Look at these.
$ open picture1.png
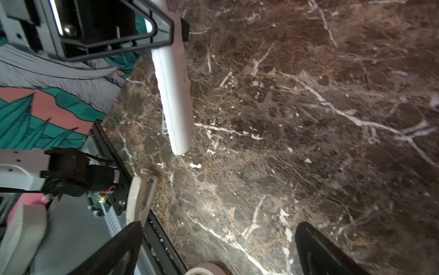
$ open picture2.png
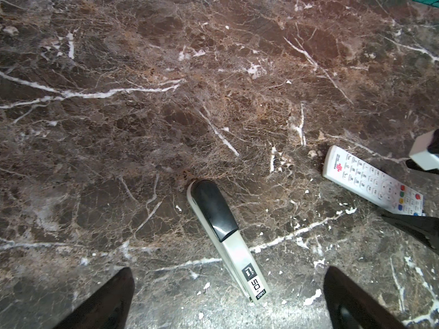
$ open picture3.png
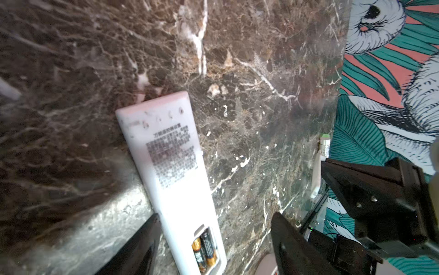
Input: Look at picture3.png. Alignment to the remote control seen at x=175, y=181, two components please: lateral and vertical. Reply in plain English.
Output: That's 3 cm to the left and 1 cm up.
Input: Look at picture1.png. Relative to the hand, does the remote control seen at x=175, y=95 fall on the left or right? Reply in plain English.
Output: Left, no doubt.
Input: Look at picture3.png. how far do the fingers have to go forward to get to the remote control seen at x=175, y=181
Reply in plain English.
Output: Approx. 3 cm.
